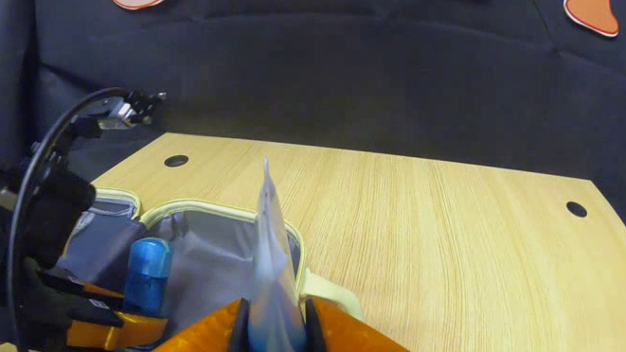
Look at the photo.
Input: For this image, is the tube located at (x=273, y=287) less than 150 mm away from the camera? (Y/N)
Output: Y
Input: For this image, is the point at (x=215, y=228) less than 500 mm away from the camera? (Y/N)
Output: Y
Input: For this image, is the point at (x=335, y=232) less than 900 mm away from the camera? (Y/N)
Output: Y
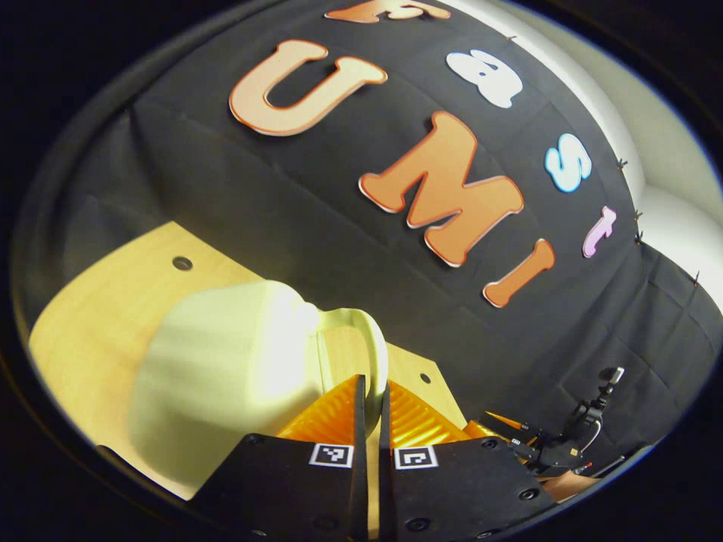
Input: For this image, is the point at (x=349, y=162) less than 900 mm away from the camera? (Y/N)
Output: Y
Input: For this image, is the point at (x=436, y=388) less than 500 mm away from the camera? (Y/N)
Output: N
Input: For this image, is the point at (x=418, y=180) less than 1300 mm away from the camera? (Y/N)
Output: Y
